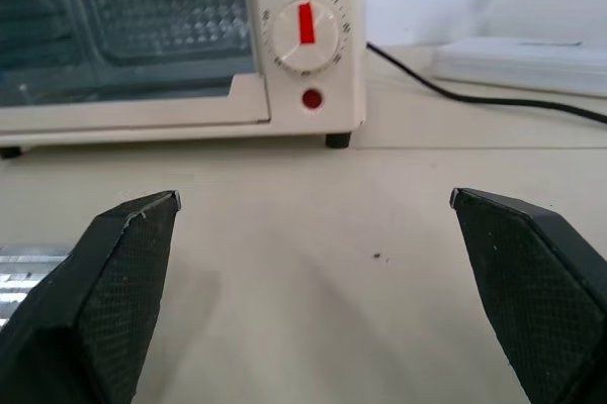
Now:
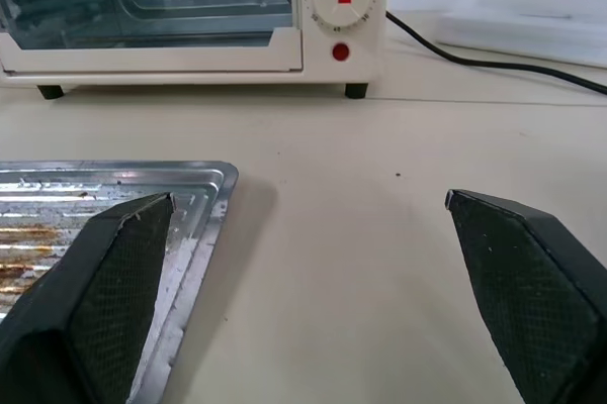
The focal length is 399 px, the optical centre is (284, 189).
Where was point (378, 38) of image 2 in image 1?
[355, 82]
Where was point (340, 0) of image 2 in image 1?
[302, 41]
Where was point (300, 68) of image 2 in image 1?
[268, 118]
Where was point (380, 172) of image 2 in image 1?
[355, 246]
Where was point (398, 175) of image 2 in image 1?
[376, 250]
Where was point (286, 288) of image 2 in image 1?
out of view
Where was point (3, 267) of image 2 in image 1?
out of view
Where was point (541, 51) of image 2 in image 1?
[550, 82]
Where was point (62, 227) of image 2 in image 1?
out of view
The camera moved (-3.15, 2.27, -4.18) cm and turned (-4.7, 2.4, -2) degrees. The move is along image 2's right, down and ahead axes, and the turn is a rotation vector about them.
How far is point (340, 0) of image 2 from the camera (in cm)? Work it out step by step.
Same point in image 1: (302, 41)
Lens distortion: small
Without the rotation = (302, 41) rotated by (4.7, -2.4, 2) degrees = (292, 3)
Disparity in x = 292 - 340 = -48 px
Pixels from centre = 292 - 284 = 8 px
Depth = (focal length * move right - pixels from centre * move ahead) / disparity = (399 * (-3.15) - 8 * (-4.18)) / (-48) = (-1256.85 - (-33.44)) / (-48) = -1223.41 / (-48) = 25.5 cm
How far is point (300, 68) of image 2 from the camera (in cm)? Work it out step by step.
Same point in image 1: (268, 118)
Lens distortion: small
Without the rotation = (268, 118) rotated by (4.7, -2.4, 2) degrees = (254, 83)
Disparity in x = 254 - 300 = -46 px
Pixels from centre = 254 - 284 = -30 px
Depth = (focal length * move right - pixels from centre * move ahead) / disparity = (399 * (-3.15) - (-30) * (-4.18)) / (-46) = (-1256.85 - 125.4) / (-46) = -1382.25 / (-46) = 30.0 cm
